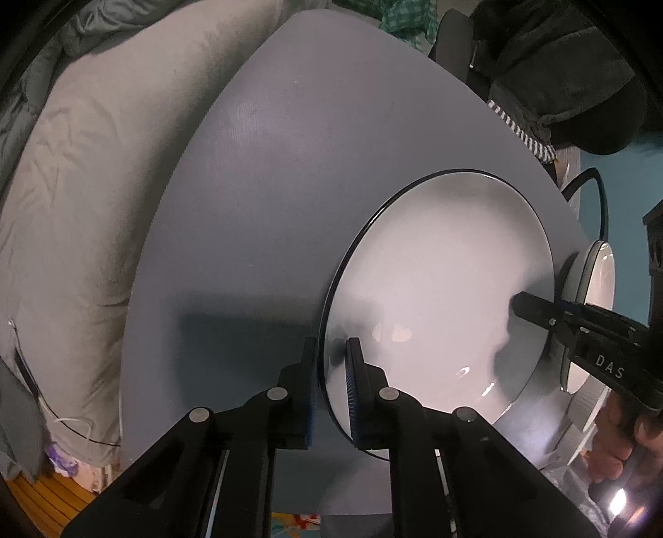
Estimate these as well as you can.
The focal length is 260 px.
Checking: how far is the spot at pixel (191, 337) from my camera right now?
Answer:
It's 11.9 centimetres away.
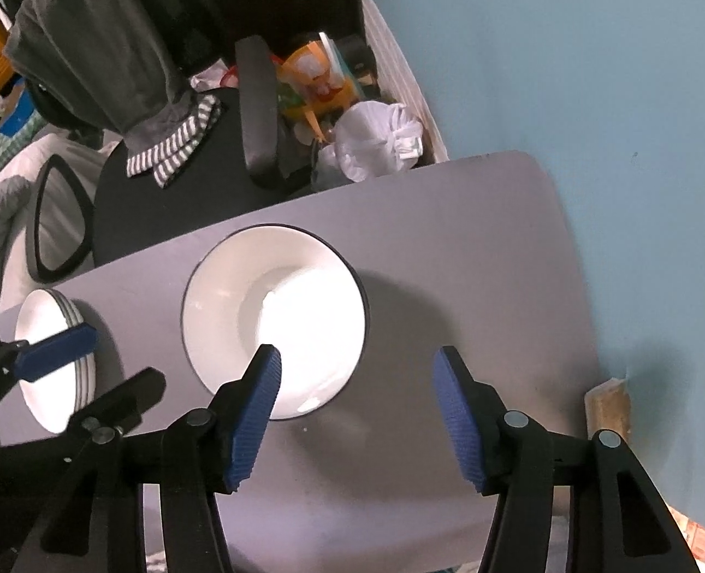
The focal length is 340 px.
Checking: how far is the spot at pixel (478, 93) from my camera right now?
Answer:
It's 34.1 centimetres away.
